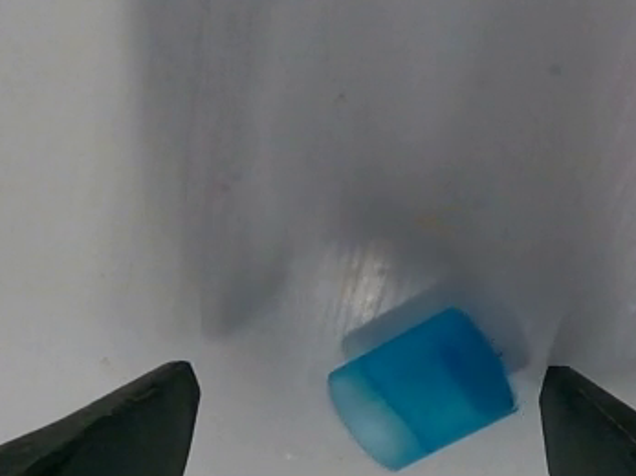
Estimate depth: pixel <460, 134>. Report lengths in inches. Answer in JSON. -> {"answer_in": 5.0}
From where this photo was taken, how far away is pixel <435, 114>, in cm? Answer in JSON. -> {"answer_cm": 12.5}
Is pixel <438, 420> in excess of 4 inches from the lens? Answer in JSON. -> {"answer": true}
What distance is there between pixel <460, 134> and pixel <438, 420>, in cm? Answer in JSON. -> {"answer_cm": 5.7}
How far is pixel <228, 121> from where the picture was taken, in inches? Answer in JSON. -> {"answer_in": 5.3}
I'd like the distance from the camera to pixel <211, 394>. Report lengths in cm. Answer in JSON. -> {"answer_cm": 16.5}
